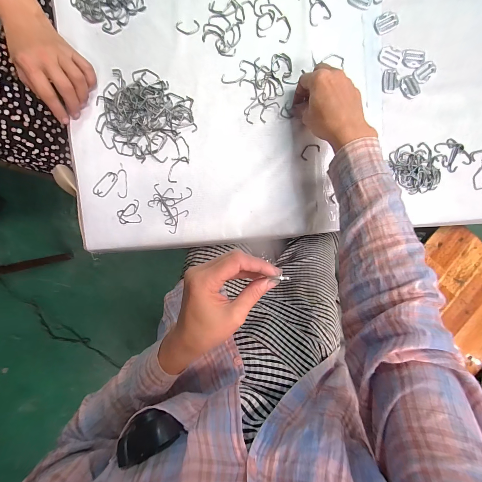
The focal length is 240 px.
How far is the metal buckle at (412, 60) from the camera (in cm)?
35.6
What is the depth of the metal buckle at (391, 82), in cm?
36.0
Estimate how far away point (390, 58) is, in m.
0.353
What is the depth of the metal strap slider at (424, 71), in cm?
35.7
